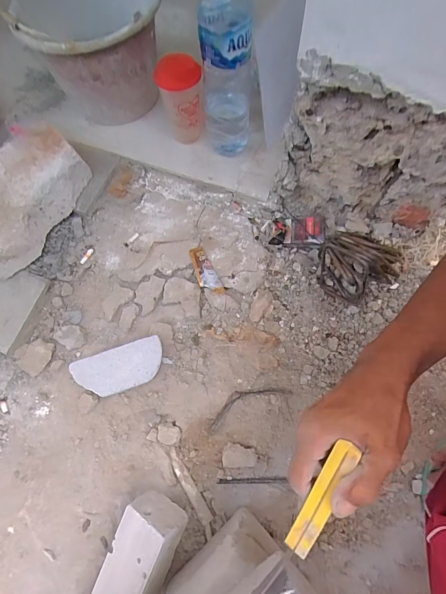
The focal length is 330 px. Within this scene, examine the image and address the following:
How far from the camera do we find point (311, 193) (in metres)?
0.611

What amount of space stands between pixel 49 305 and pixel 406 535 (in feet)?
2.315

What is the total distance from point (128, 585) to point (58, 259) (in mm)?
538

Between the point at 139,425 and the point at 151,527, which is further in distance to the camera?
the point at 139,425

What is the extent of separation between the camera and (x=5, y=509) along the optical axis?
1.795 ft

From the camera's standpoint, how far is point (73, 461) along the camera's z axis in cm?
56.4

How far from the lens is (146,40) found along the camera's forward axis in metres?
0.594

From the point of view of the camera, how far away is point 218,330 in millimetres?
598

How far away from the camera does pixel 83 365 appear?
0.562m

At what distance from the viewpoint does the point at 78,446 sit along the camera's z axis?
570 millimetres

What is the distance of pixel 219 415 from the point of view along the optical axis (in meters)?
0.565

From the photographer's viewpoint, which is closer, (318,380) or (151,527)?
(151,527)

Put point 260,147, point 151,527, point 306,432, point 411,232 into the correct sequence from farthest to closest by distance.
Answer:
point 260,147 → point 411,232 → point 151,527 → point 306,432

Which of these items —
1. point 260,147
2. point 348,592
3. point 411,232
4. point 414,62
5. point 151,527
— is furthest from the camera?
point 260,147

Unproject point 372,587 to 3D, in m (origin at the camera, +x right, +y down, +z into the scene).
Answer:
(0.223, 0.431, 0.497)

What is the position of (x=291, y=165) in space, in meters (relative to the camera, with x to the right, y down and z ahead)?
(0.117, -0.224, 0.568)

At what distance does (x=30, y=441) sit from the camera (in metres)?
0.573

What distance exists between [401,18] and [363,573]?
67.8 cm

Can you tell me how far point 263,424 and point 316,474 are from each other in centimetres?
28.0

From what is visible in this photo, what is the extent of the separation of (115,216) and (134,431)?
411 millimetres

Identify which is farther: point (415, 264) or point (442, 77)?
point (415, 264)

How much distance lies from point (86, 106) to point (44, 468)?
0.671 meters

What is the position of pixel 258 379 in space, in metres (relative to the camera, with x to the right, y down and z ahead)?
(0.060, 0.141, 0.570)
